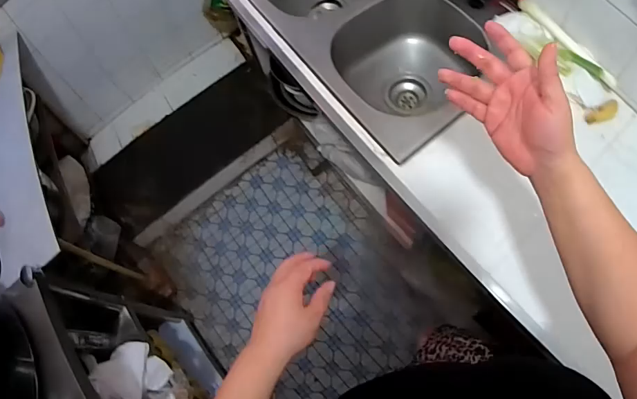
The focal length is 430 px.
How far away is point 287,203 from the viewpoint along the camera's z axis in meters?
1.574

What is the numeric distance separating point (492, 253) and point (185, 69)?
4.911 feet

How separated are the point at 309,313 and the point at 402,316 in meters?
0.986

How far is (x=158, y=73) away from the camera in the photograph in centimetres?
160.6

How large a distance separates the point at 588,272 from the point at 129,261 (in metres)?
1.498

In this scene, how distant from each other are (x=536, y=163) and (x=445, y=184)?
323mm

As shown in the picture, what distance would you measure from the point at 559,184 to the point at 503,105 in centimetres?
9.6

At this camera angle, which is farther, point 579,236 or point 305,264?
point 305,264

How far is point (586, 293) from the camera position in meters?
0.322

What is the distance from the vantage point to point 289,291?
1.522 feet

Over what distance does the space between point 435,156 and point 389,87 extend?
31.5cm

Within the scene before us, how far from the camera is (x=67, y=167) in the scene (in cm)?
143.4

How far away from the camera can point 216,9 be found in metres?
1.401

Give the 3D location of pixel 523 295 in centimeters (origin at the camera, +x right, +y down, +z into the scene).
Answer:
(30.0, 15.4, 58.2)

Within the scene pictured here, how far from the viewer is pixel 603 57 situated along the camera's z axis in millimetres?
643

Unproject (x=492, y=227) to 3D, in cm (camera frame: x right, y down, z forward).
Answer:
(27.0, 4.8, 63.2)

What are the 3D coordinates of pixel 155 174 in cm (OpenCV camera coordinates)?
(-64.9, -8.0, 160.8)

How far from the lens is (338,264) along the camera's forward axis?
142.2 cm

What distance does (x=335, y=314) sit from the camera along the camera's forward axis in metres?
1.396
